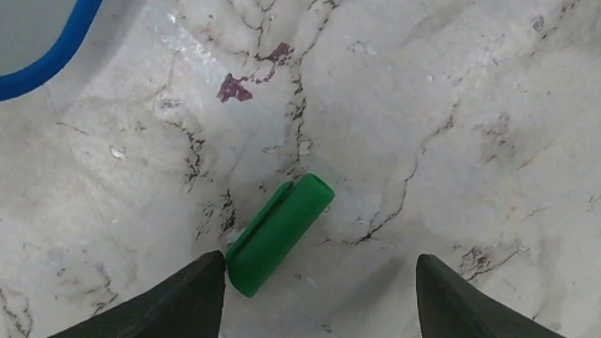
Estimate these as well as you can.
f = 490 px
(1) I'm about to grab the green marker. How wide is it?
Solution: 0.014 m
